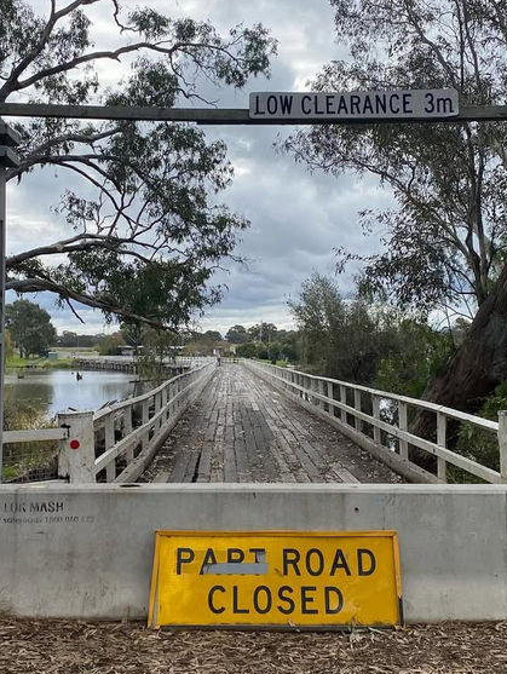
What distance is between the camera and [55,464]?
8.05 m

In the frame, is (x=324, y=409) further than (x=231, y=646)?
Yes

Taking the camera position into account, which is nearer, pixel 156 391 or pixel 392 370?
pixel 156 391

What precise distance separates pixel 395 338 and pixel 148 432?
2162 cm

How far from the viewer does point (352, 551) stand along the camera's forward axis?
4.70m

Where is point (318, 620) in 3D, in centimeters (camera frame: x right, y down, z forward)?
(39, 169, 453)

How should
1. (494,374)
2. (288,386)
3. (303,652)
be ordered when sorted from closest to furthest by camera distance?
1. (303,652)
2. (494,374)
3. (288,386)

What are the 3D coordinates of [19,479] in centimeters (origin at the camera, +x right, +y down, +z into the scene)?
(-229, 140, 727)

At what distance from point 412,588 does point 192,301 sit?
46.7 ft

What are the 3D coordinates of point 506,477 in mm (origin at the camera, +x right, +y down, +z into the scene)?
(2012, 1119, 6131)

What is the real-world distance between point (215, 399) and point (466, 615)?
965 inches

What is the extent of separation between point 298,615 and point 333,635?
0.24 metres

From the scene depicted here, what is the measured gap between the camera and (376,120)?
19.0 ft

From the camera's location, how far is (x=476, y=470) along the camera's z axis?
712 cm

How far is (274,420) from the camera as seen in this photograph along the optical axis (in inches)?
802

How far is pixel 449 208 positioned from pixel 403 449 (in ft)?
32.2

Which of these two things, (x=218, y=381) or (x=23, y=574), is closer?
(x=23, y=574)

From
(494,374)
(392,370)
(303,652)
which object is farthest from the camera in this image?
(392,370)

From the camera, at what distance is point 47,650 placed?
418 cm

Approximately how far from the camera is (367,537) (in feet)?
15.6

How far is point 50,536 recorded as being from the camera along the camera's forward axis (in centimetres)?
469

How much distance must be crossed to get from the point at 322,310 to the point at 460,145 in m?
20.1

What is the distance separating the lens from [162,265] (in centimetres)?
1795
